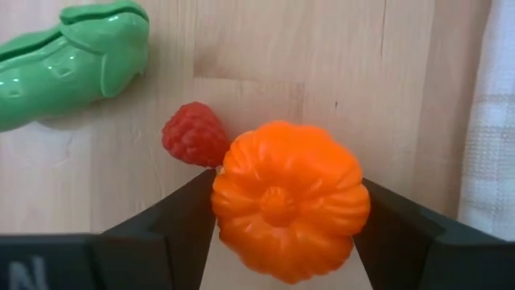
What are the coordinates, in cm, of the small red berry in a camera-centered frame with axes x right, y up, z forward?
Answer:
(-2.3, 0.3, 9.7)
